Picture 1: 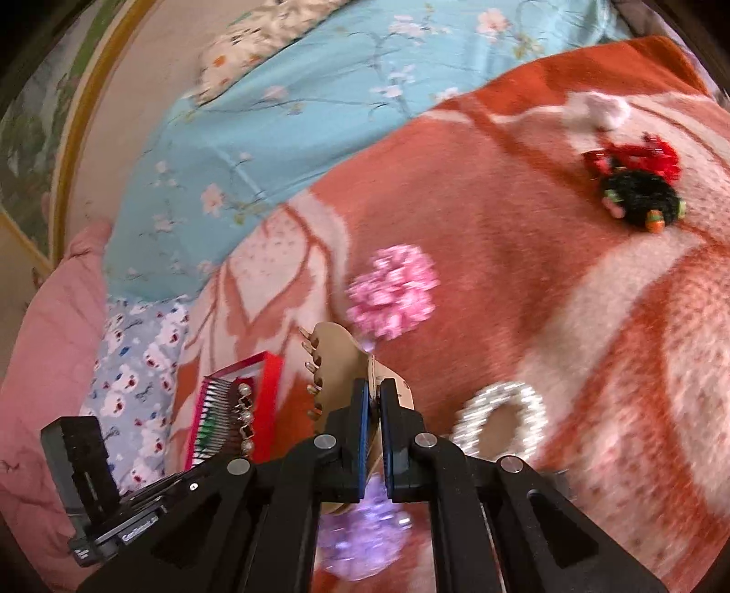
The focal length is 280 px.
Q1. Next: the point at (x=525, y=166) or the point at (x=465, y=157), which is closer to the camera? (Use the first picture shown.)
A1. the point at (x=525, y=166)

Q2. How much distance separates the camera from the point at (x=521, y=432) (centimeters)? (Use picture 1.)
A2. 13.1 cm

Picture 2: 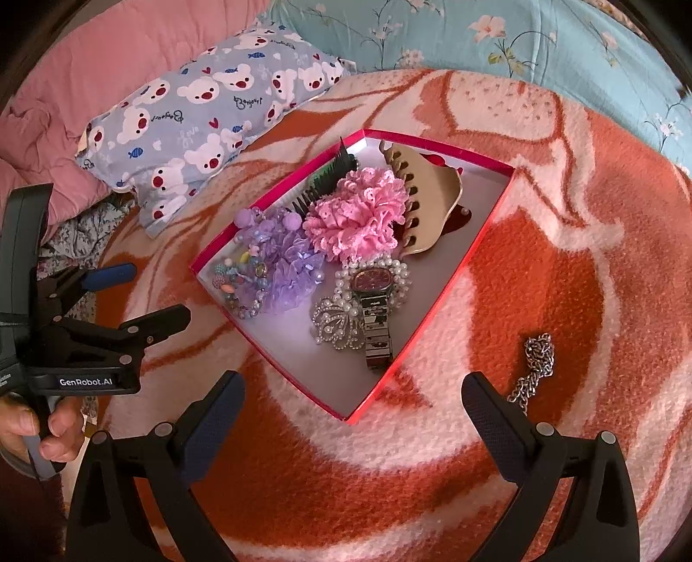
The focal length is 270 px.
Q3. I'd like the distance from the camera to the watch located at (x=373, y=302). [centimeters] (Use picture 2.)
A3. 17.8 cm

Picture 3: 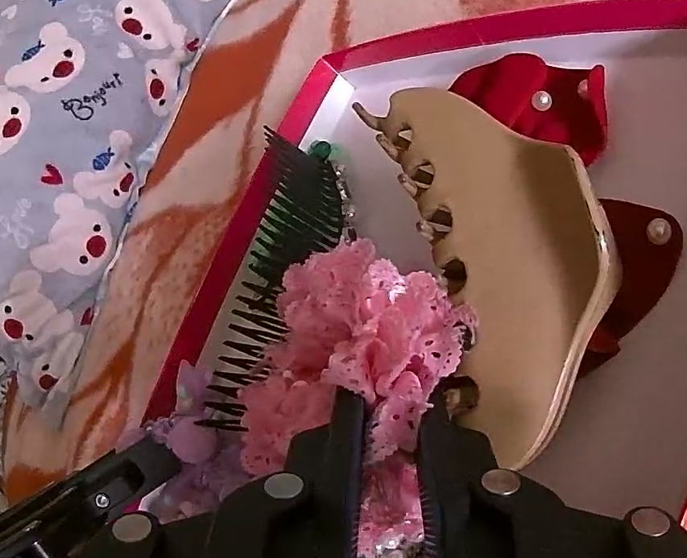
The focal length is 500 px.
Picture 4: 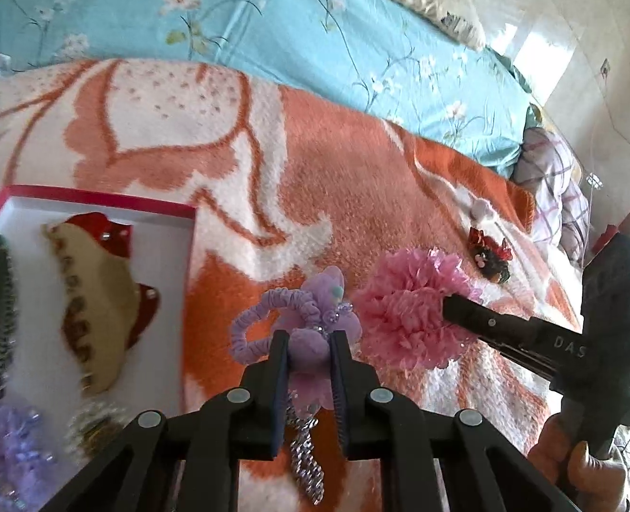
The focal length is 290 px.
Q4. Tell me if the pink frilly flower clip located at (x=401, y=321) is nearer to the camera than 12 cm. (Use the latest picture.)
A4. no

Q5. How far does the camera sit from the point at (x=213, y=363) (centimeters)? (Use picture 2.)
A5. 19.0 cm

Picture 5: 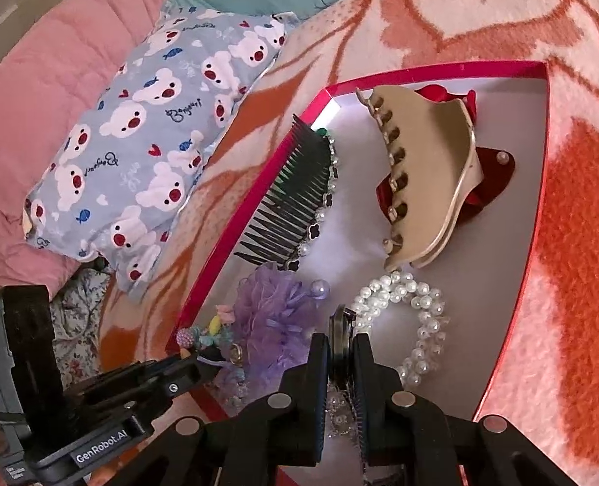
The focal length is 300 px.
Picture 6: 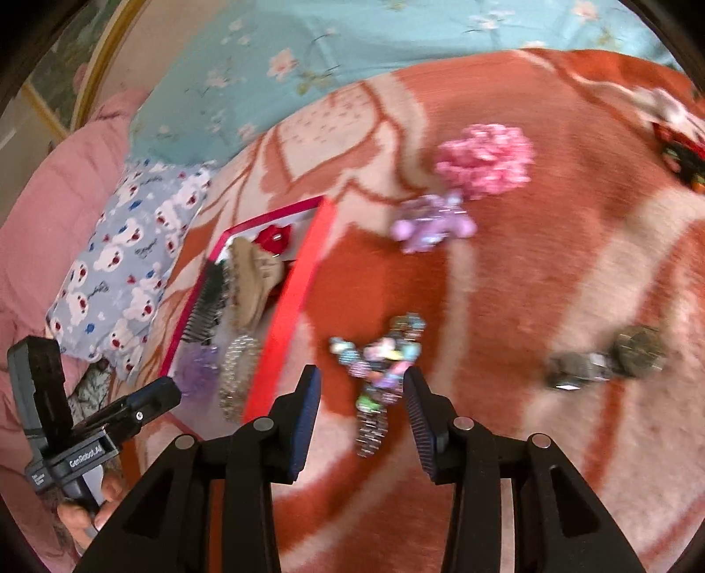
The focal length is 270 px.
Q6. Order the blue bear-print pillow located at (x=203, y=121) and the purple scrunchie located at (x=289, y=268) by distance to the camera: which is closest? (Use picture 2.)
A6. the purple scrunchie

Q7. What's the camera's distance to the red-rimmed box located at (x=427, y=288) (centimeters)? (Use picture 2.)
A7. 19.2 cm

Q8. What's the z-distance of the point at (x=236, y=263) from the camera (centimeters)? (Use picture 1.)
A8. 49.6 cm

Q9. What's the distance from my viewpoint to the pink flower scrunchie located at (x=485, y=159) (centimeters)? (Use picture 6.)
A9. 18.8 cm

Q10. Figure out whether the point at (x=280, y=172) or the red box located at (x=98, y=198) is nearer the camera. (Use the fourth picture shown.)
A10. the red box located at (x=98, y=198)

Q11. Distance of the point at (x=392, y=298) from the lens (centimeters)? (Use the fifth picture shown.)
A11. 13.6 cm

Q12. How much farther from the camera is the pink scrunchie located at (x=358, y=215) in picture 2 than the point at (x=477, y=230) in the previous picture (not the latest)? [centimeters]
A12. 6.1 cm

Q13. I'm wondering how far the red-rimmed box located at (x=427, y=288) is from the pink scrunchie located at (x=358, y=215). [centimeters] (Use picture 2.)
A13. 7.4 cm

